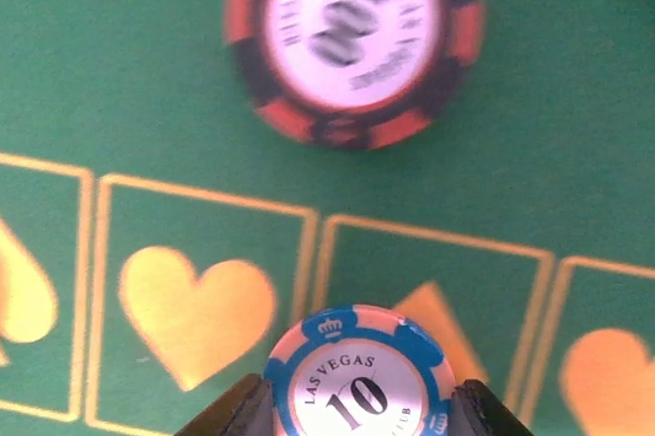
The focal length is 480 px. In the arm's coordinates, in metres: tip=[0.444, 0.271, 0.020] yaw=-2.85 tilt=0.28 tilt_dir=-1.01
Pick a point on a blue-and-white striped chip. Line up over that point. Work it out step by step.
Blue-and-white striped chip: at (364, 382)
Spot straight below the gripper: (366, 404)
Error right in the image ≈ 0.000 m
Error up in the image ≈ 0.007 m
Image right, in the arm's axes = (cos(yaw), sin(yaw)) = (cos(-2.85), sin(-2.85)) = (-0.958, -0.287)
Image up, in the arm's axes = (-sin(yaw), cos(yaw)) = (0.287, -0.958)
Move = error right × image right + error up × image up = 0.000 × (-0.958, -0.287) + 0.007 × (0.287, -0.958) = (0.002, -0.007) m
Target = tip + move = (0.444, 0.271) + (0.002, -0.007) = (0.446, 0.264) m
Distance to move = √(0.002² + (-0.007)²) = 0.007 m
Lined up before moving (within 0.02 m)? 0.007 < 0.02, so yes
